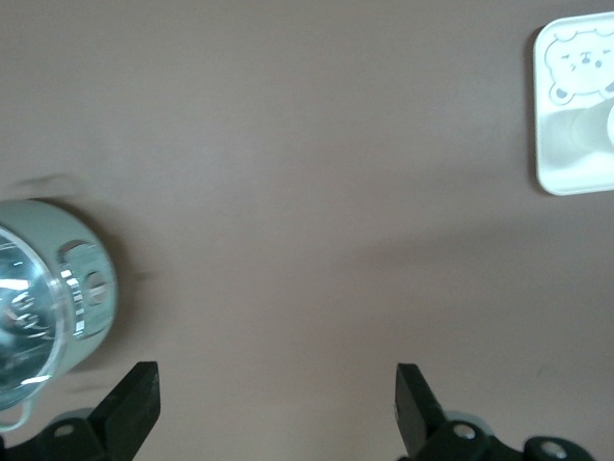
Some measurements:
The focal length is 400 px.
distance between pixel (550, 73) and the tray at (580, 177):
14.3 centimetres.
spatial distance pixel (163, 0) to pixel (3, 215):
33.5 centimetres.
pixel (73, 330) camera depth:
47.0 centimetres.
